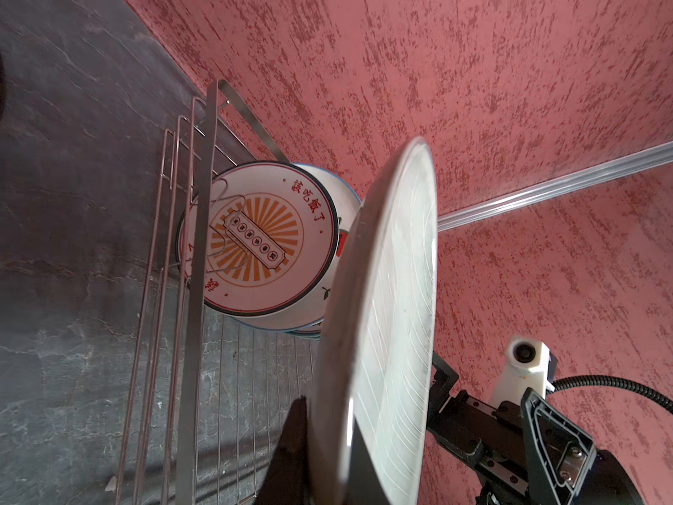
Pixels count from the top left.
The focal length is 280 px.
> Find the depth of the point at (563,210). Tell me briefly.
80.8 centimeters, roughly.
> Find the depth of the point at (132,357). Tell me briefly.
24.3 centimeters, roughly.
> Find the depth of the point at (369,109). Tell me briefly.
54.1 centimeters, roughly.
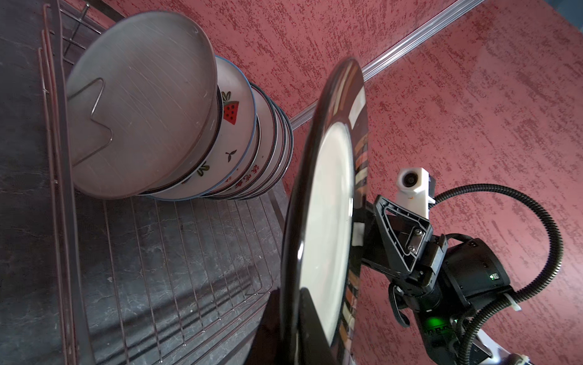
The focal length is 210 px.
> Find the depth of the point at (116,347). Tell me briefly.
21.5 centimeters, roughly.
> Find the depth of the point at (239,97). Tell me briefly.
29.3 centimeters, roughly.
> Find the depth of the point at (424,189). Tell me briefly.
27.5 centimeters, roughly.
